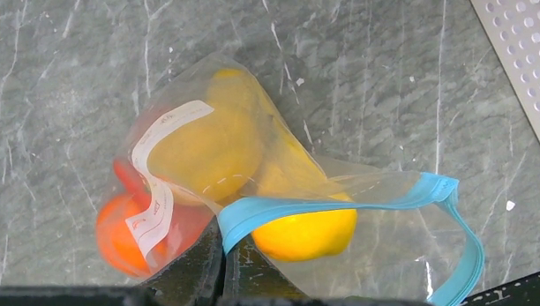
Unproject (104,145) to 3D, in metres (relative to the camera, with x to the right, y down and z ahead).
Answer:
(-0.157, -0.007, 0.353)

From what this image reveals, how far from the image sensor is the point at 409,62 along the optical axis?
0.390m

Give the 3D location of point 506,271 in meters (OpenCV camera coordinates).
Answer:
(0.237, 0.119, 0.386)

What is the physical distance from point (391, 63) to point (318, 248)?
21.9 centimetres

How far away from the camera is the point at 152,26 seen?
36.6cm

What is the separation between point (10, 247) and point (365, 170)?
0.347m

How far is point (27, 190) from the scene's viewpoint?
343 millimetres

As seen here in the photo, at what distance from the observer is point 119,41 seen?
362mm

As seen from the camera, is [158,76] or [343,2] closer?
[158,76]

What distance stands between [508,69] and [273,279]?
400 mm

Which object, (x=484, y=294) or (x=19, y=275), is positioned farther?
(x=484, y=294)

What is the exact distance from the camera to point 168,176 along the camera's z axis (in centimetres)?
22.6

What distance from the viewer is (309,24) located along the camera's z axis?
38.2cm

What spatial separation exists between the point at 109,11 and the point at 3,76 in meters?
0.118

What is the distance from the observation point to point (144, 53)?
0.363 m

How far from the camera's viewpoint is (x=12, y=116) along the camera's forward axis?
34.6 cm

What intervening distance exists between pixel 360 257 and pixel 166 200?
222 millimetres

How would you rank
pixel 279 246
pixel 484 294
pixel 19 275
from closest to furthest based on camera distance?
pixel 279 246, pixel 19 275, pixel 484 294

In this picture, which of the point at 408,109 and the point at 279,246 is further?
the point at 408,109

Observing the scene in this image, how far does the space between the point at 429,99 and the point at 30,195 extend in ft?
1.302

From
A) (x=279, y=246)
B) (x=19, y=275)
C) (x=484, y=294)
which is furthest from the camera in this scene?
(x=484, y=294)

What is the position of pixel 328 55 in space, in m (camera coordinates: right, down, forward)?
(0.057, -0.095, 0.382)

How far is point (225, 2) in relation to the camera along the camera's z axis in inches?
14.77
